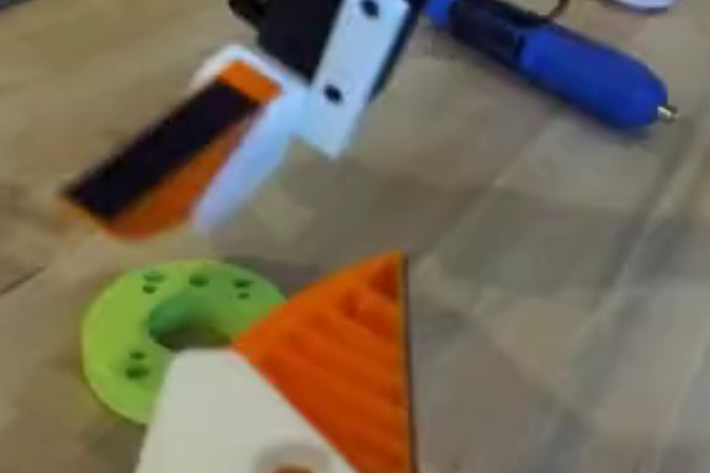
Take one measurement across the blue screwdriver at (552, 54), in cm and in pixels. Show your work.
Actual span ≈ 4.2 cm
Edge pixels: (538, 84), (566, 29)
Span in pixels = √((566 - 538)² + (84 - 29)²) = 62 px
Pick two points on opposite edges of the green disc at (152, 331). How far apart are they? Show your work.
Actual span ≈ 8.0 cm
Edge pixels: (92, 386), (227, 265)
Span in pixels = √((227 - 92)² + (386 - 265)²) = 181 px
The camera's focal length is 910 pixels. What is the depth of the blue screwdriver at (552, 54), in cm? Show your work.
Depth = focal length × actual span / span in pixels = 910 × 4.2 / 62 = 61.6 cm
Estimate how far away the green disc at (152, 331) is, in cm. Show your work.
Depth = focal length × actual span / span in pixels = 910 × 8.0 / 181 = 40.2 cm
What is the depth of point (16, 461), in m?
0.33
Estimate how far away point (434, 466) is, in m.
0.36
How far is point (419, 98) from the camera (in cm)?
61.3
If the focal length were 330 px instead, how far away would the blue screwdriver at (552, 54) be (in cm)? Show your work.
Depth = focal length × actual span / span in pixels = 330 × 4.2 / 62 = 22.4 cm
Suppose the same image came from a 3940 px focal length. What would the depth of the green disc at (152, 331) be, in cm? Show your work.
Depth = focal length × actual span / span in pixels = 3940 × 8.0 / 181 = 174.1 cm
